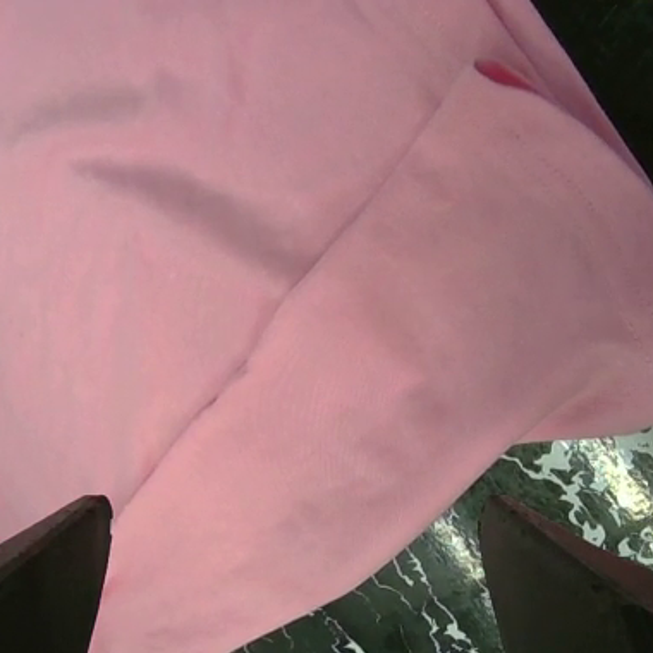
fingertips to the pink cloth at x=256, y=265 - 15.8 centimeters.
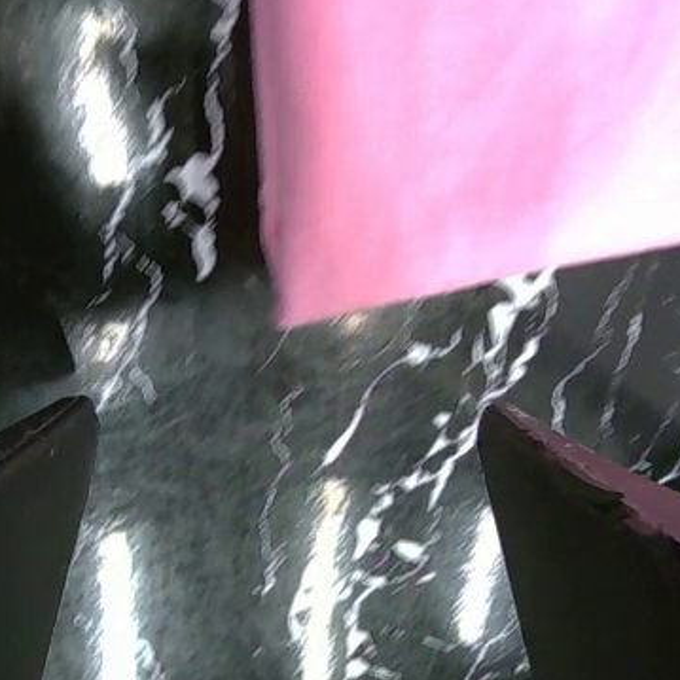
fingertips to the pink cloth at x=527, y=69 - 9.5 centimeters.
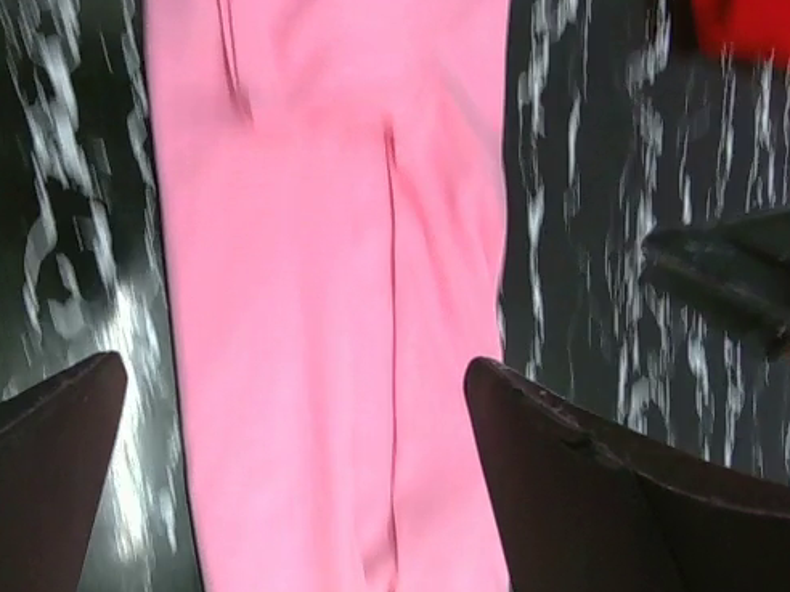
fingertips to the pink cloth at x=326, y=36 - 26.7 centimeters.
